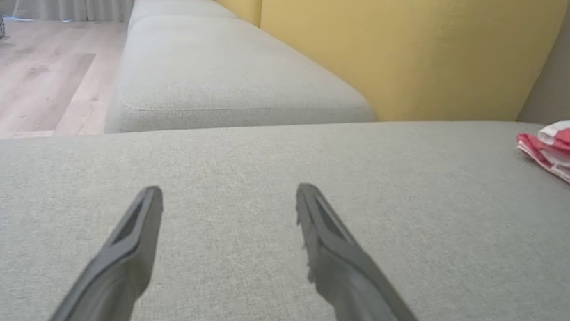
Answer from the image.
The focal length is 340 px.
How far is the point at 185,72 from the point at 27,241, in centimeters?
It's about 54 centimeters.
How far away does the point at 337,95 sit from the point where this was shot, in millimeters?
Roughly 757 millimeters from the viewpoint.
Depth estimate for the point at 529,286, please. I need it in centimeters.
I'd estimate 28 centimeters.
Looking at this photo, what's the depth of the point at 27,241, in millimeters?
229 millimeters from the camera.
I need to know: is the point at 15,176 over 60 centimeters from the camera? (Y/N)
N
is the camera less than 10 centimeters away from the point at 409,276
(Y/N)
N
